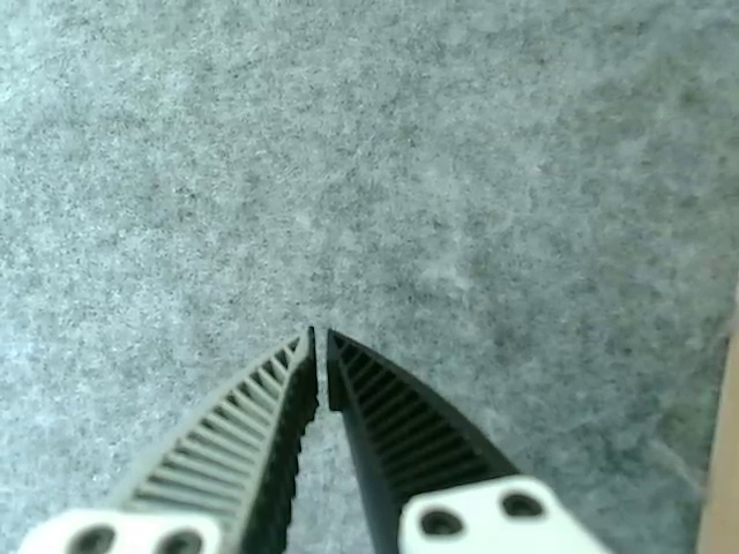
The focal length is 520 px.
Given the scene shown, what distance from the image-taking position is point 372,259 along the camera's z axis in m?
0.162

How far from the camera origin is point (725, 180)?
14.8 cm

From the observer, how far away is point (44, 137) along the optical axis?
0.187m

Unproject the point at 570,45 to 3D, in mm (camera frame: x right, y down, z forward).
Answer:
(62, -71, 159)

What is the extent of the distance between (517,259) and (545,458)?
0.188 ft

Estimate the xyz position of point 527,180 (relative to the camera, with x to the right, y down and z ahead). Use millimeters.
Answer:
(48, -30, 157)

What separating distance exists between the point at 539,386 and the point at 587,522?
38 millimetres

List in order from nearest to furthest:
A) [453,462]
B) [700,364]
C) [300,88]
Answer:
[453,462], [700,364], [300,88]

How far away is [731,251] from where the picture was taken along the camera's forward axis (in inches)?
5.74

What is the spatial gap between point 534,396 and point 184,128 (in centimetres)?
14.2

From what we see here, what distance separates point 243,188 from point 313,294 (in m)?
0.043

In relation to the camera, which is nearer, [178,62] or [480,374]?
[480,374]

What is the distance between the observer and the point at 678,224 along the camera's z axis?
0.149 m

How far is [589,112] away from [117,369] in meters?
0.170

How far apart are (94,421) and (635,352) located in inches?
6.67

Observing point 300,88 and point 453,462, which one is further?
point 300,88

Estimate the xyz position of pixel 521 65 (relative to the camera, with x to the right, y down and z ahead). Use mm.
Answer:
(47, -66, 161)

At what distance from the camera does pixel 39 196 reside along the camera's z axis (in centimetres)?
18.5

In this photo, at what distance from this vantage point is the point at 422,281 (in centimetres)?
15.9

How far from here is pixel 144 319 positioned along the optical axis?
0.570 feet

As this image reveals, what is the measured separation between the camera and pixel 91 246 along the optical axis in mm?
180

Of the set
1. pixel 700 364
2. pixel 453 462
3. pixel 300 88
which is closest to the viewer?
pixel 453 462
